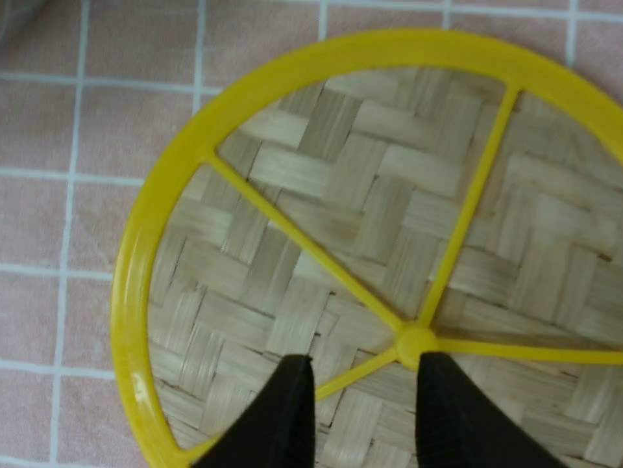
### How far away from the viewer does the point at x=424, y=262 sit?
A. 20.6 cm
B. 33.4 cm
A.

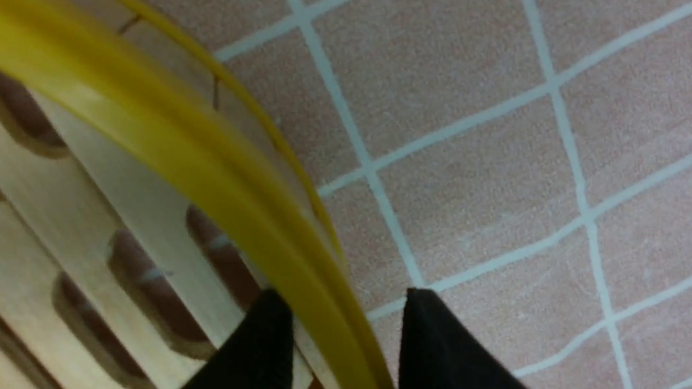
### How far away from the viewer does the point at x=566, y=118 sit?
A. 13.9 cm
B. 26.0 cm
A.

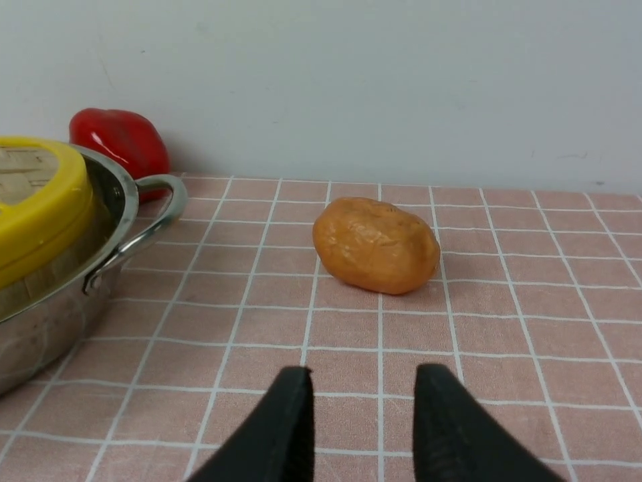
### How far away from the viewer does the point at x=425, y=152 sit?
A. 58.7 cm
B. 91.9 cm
A.

